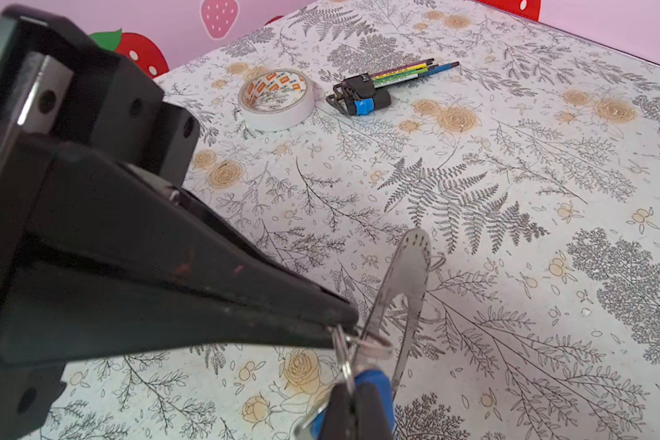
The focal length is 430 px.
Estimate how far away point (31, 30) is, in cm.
10.5
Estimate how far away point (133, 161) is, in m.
0.14
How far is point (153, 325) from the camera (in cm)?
9.9
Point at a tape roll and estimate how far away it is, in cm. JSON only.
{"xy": [276, 99], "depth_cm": 52.3}
